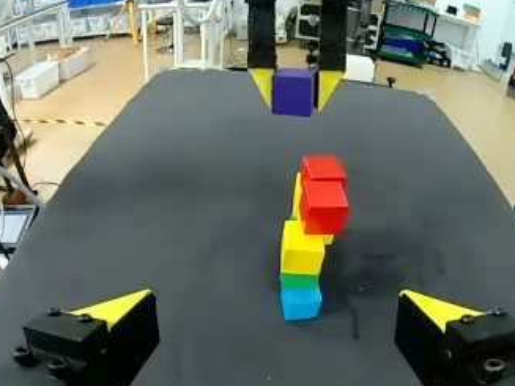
**Question:** How much jaw opening does the red cube at (322, 205) require? Answer in a sentence.
**Answer:** The true width of the red cube at (322, 205) is 3.3 centimetres.

**Question:** Jaw opening for the yellow cube at (301, 257)? Answer in a sentence.
**Answer:** The span of the yellow cube at (301, 257) from edge to edge is 3.1 centimetres.

**Question:** What gripper opening do I need for the purple cube at (295, 87)? Answer in a sentence.
**Answer:** The purple cube at (295, 87) is roughly 3.0 centimetres across.

**Question:** What distance separates the blue cube at (301, 301) from the camera? Answer in a sentence.
**Answer:** The camera depth at the blue cube at (301, 301) is 27.0 centimetres.

**Question:** the depth at the red cube at (322, 205)? Answer in a sentence.
**Answer:** The red cube at (322, 205) lies at roughly 23.7 centimetres from the camera.

